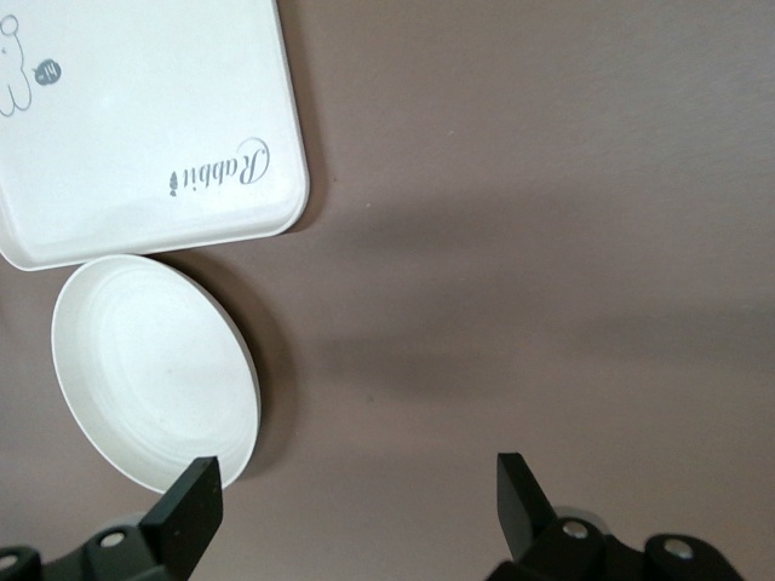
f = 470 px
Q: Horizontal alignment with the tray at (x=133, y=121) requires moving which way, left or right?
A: Left
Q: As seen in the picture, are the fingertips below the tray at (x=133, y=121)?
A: Yes
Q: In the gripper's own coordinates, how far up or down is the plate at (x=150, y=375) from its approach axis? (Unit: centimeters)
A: Down by 3.4cm
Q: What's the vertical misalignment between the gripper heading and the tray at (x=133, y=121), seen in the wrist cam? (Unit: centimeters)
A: Up by 15.8cm
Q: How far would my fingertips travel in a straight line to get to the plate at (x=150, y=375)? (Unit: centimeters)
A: Approximately 28.8cm
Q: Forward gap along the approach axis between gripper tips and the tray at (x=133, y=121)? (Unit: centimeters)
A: Approximately 17.5cm
